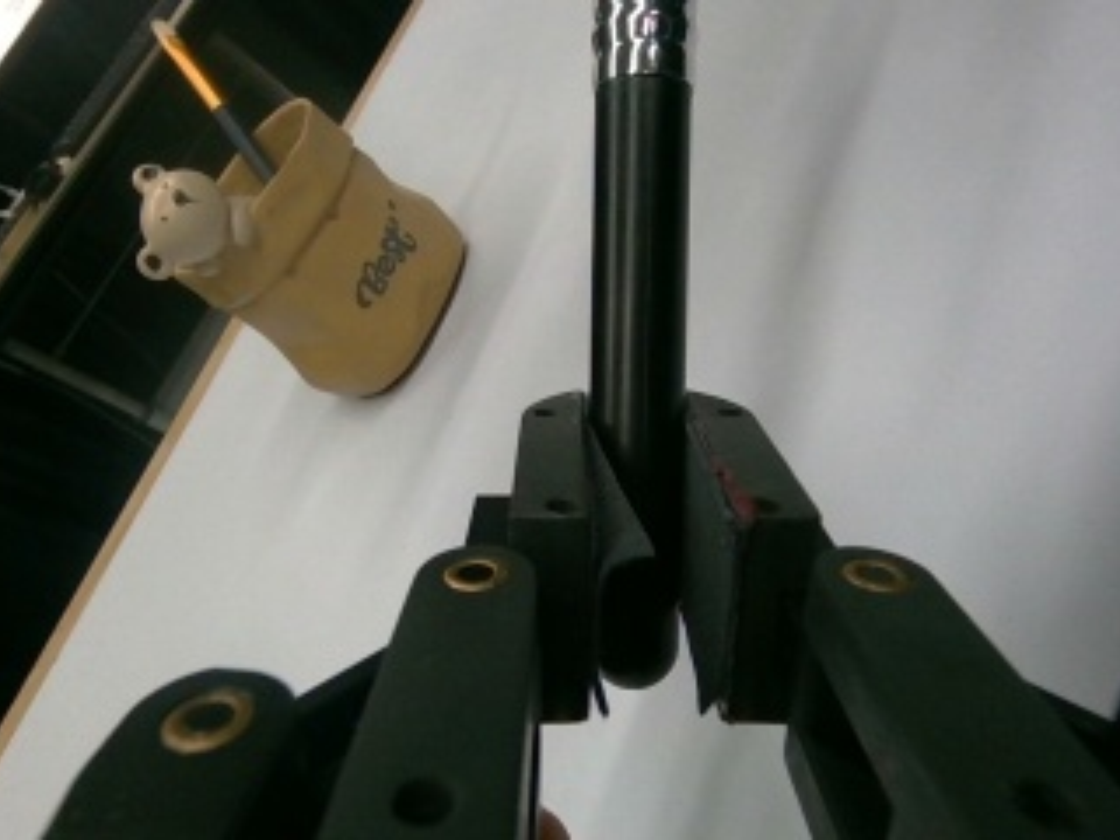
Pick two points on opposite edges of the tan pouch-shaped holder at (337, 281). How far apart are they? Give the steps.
Real span ≈ 10.2 cm
Edge pixels: (221, 174), (428, 336)
Span in pixels = sqrt((428 - 221)^2 + (336 - 174)^2) = 263 px
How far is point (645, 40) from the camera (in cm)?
7.8
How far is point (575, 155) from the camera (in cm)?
27.8
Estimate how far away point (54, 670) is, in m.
0.383
